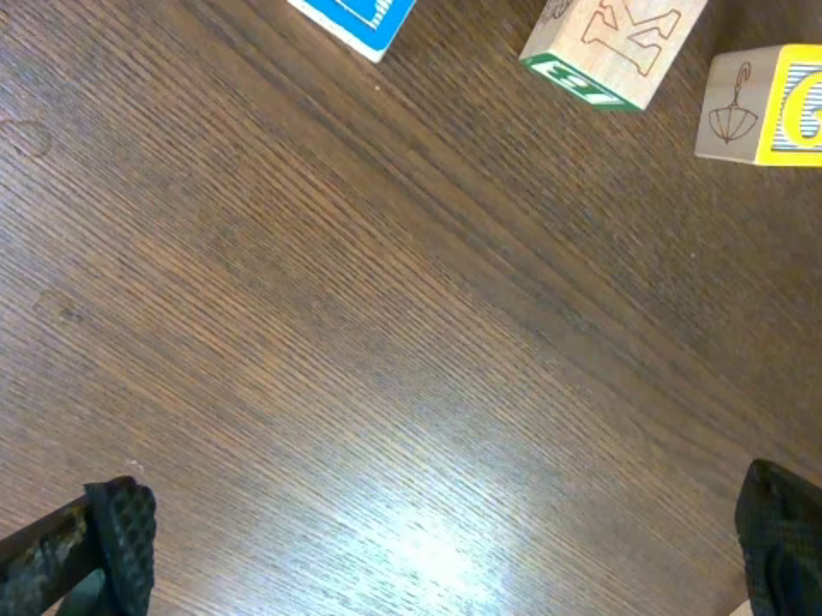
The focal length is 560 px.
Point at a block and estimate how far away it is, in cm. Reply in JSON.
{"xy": [792, 93], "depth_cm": 14.5}
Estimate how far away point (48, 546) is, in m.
0.069
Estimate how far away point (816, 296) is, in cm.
20.2
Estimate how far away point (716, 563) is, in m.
0.241
